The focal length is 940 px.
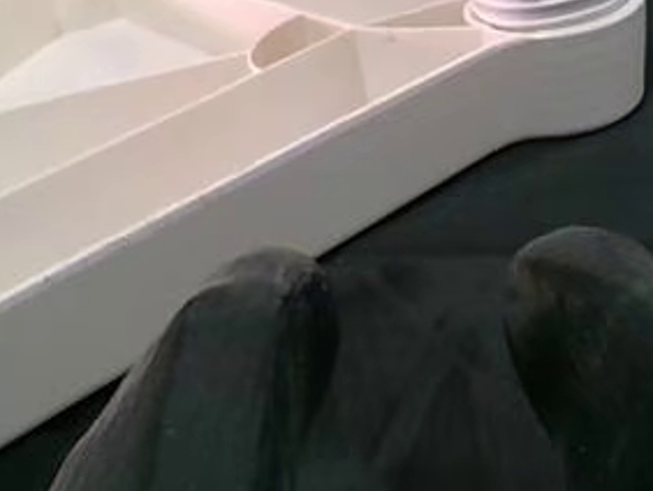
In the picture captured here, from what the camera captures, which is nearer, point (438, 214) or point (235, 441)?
point (235, 441)

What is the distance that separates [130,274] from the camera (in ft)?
0.67

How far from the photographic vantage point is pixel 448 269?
0.23 meters

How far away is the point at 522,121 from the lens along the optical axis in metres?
0.27

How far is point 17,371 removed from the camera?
200 millimetres

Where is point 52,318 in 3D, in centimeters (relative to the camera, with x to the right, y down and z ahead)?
(-5.7, 1.5, 19.8)

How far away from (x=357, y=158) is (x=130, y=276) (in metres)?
0.06

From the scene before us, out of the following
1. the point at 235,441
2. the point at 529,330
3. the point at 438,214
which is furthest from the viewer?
the point at 438,214

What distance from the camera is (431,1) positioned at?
0.30 metres

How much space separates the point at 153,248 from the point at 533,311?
0.13 meters

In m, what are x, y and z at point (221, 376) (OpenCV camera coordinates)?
(-0.008, 0.009, 0.070)

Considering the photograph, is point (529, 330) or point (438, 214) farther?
point (438, 214)

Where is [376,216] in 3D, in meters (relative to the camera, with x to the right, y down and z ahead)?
(0.013, -0.008, 0.247)

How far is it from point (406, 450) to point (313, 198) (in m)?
0.07

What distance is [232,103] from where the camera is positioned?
25.6 cm

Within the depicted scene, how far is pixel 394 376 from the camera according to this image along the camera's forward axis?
0.673 feet

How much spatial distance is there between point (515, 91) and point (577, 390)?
0.624ft

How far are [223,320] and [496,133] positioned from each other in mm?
199

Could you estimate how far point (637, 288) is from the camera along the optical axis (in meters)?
0.08

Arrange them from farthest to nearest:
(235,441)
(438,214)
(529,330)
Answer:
(438,214), (529,330), (235,441)

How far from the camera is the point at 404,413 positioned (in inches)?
7.64
